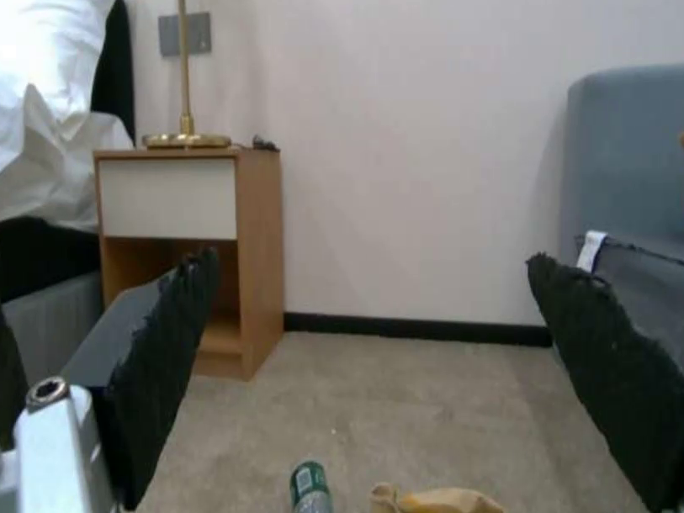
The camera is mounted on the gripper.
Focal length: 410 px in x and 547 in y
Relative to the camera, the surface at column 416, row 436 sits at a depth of 0.84 m.
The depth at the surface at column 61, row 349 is 1.01 m.
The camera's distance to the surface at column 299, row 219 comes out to 1.32 m.
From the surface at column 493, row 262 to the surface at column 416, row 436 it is 0.56 m.
